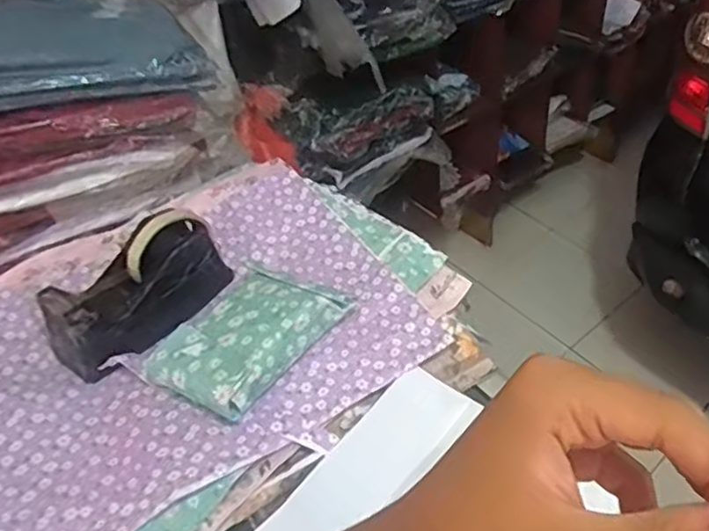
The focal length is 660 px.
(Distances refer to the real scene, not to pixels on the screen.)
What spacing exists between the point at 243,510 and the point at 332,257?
0.27 m

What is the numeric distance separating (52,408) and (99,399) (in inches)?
1.43

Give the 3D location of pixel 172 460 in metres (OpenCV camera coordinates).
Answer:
(-0.134, 0.148, 0.559)

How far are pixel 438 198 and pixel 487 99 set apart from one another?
1.019 feet

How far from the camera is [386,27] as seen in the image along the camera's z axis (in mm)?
1376

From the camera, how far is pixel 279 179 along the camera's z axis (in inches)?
30.97

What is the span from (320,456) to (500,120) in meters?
1.50

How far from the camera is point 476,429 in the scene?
0.808 ft

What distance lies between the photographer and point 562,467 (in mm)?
223

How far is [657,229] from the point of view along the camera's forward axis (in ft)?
4.81

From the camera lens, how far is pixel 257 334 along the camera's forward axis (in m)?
0.60

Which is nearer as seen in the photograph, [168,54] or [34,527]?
[34,527]

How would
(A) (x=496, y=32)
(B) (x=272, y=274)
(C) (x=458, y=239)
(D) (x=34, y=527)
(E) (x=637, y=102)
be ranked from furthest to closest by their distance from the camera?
(E) (x=637, y=102) > (C) (x=458, y=239) > (A) (x=496, y=32) > (B) (x=272, y=274) > (D) (x=34, y=527)

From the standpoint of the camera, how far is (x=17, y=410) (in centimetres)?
62.4

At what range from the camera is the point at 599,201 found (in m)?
2.37

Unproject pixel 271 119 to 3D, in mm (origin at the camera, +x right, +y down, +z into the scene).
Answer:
(-153, -285, 1300)

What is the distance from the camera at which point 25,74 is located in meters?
0.69

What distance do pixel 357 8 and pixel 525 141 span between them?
922 mm

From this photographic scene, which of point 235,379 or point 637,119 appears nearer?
point 235,379

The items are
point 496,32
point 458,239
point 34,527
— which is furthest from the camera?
point 458,239

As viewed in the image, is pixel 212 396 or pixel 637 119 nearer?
pixel 212 396

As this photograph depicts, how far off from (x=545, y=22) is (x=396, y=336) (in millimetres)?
1429

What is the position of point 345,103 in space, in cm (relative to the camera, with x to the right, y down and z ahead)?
(-1.6, -37.1, 150.4)
